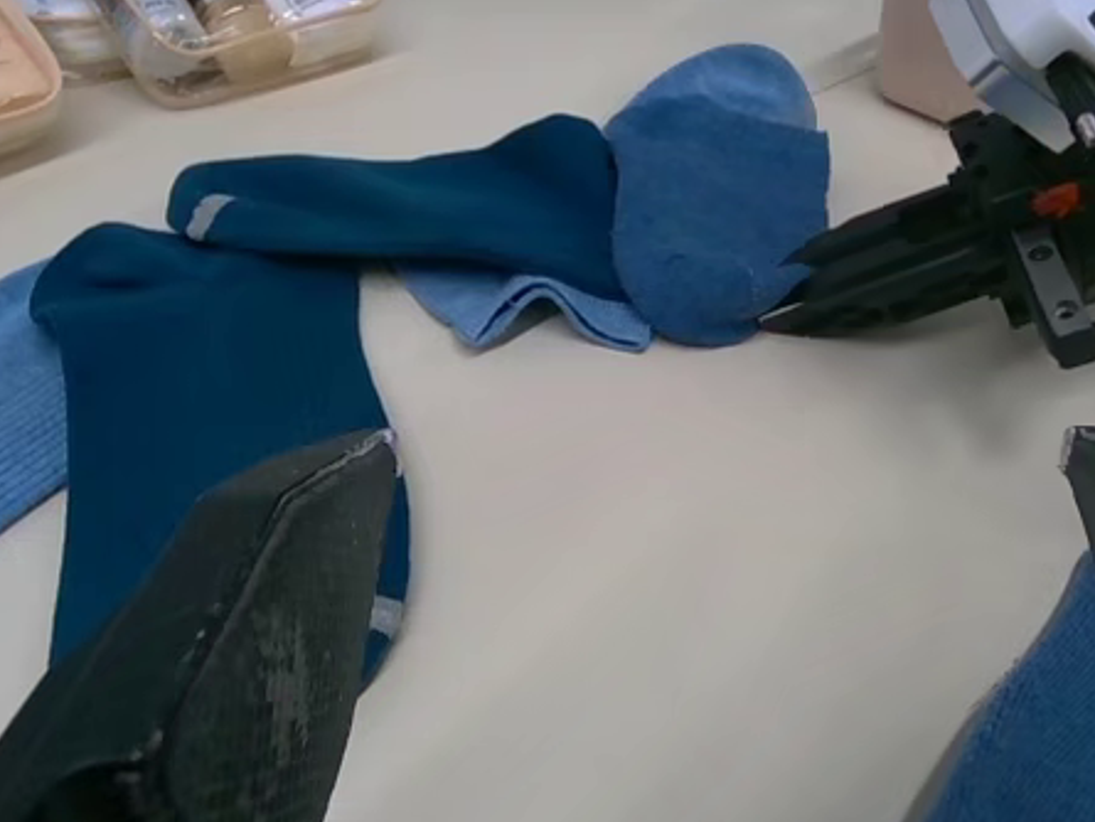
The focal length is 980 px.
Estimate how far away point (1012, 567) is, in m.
0.23
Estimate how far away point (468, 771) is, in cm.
18.9
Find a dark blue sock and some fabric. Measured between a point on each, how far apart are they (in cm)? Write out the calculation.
Dark blue sock: pixel (525, 205), depth ≈ 35.0 cm
Fabric: pixel (481, 303), depth ≈ 30.7 cm
Offset in the image plane ≈ 3.9 cm
Depth offset = 35.0 - 30.7 = 4.3 cm
Straight-line distance = √(offset in the image plane² + depth offset²) = √(3.9² + 4.3²) = 5.8 cm
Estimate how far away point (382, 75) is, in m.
0.48
